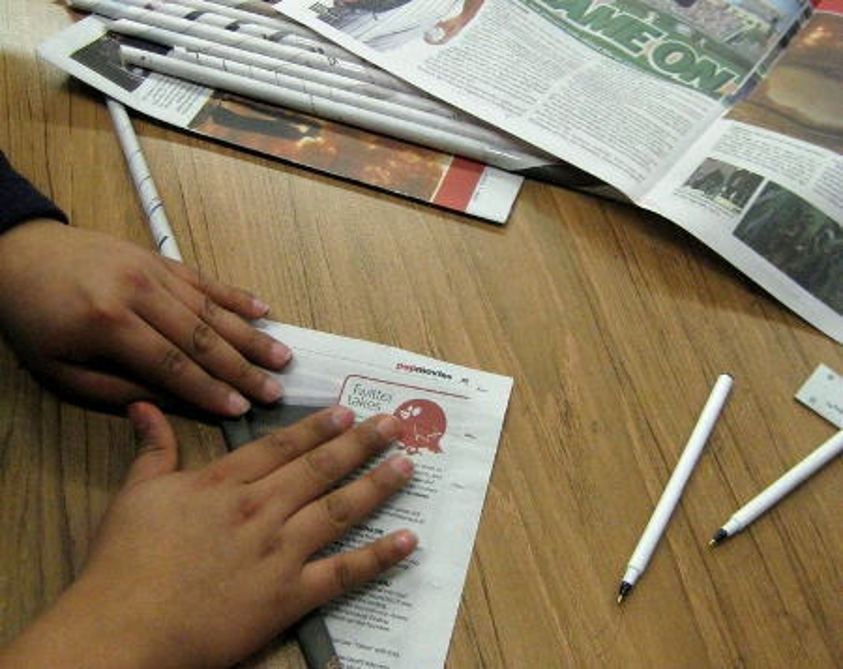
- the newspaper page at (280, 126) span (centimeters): 33
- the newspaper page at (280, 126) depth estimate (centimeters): 70
